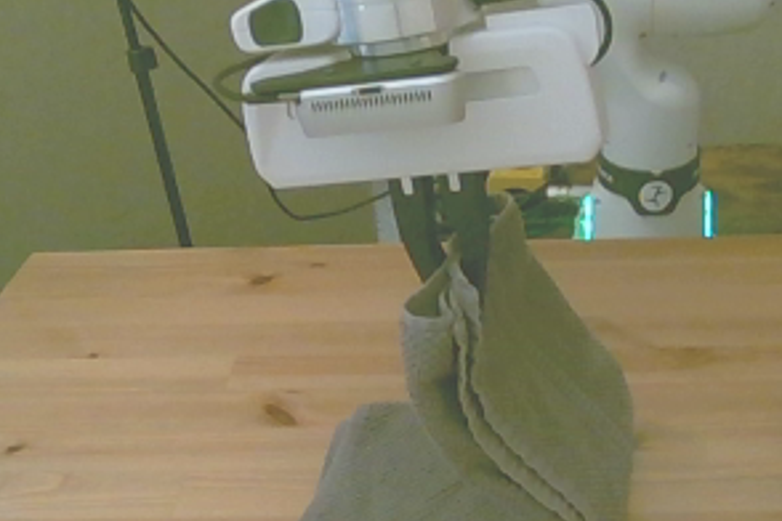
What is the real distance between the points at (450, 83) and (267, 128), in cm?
11.0
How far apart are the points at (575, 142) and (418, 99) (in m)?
0.087
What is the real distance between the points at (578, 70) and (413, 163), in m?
0.105
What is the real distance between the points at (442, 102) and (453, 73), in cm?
1.6
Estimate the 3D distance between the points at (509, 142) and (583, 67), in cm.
5.5
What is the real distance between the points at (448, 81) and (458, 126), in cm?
2.4
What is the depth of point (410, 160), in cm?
57.5
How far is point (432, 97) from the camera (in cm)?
55.5
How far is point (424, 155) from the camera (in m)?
0.571
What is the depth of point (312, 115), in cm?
57.6
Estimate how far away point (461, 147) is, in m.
0.564
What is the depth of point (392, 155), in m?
0.576
